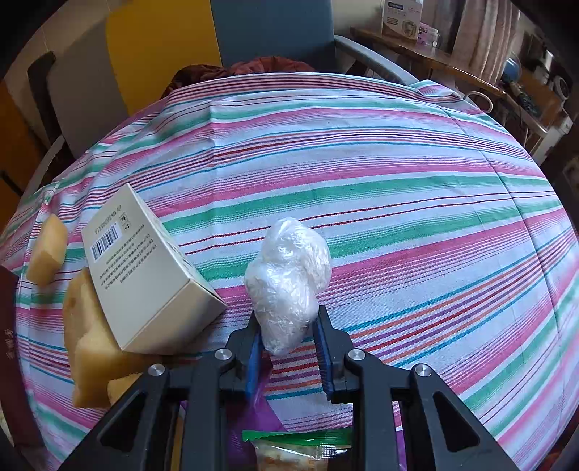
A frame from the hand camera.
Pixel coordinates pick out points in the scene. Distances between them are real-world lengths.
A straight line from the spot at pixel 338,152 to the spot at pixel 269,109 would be 10 cm long.
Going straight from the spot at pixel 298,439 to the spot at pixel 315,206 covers 14 cm.
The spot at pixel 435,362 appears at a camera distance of 11 cm.
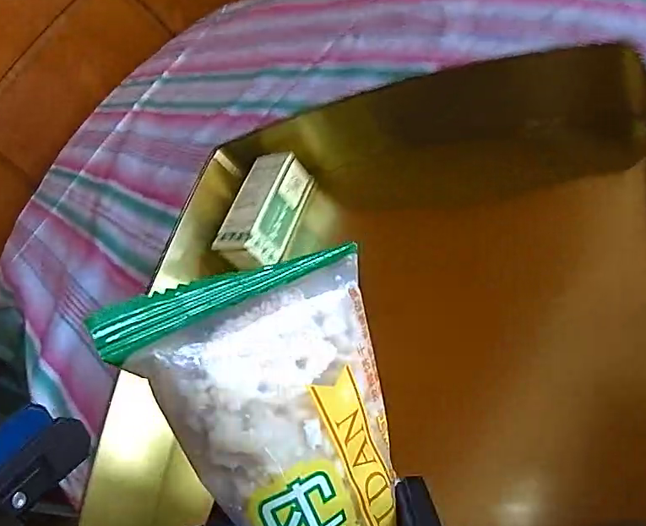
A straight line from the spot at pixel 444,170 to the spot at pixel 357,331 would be 22 cm long.
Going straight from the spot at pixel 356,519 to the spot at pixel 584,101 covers 25 cm.
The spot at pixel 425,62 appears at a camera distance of 37 cm.
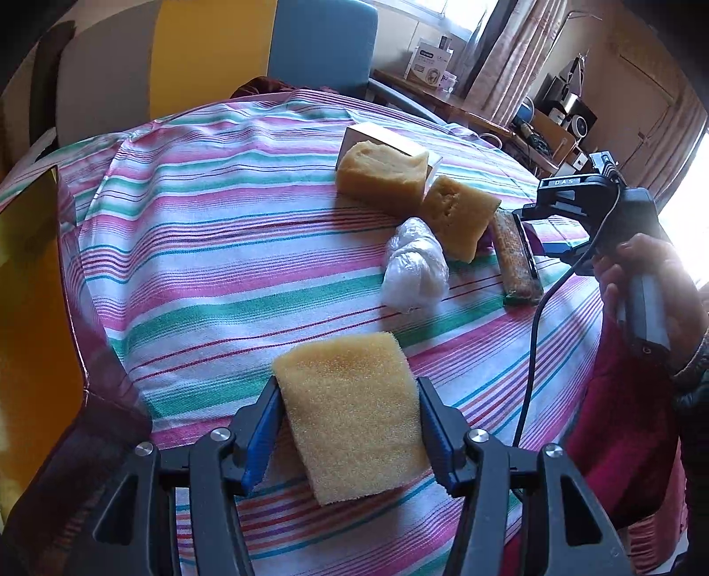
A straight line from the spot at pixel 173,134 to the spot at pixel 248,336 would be 30 cm long.
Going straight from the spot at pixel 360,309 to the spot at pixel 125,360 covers 15 cm.
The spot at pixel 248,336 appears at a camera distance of 14 cm.
